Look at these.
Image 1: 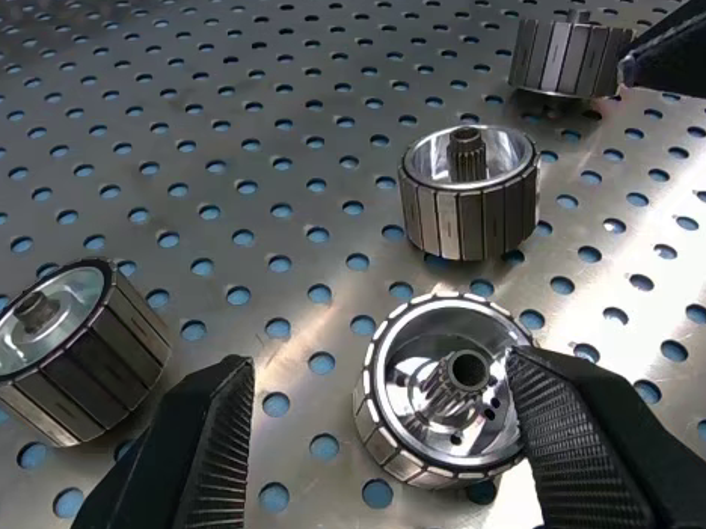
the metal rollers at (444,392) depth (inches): 4.9
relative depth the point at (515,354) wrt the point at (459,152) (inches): -1.8
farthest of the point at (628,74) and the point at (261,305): point at (261,305)
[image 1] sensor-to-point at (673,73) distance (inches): 4.6
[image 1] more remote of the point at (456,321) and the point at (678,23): point at (456,321)
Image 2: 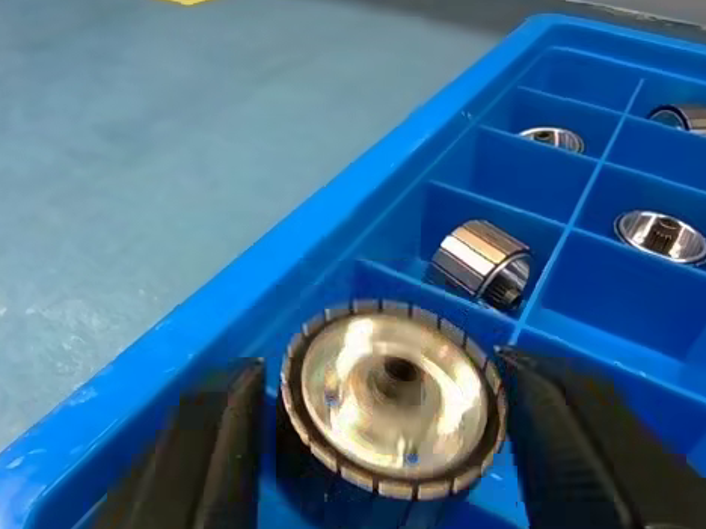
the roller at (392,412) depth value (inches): 3.8
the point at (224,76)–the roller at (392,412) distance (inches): 13.0
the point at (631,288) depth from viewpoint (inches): 7.5
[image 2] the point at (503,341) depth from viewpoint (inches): 6.2
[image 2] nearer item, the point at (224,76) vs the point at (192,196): point at (192,196)
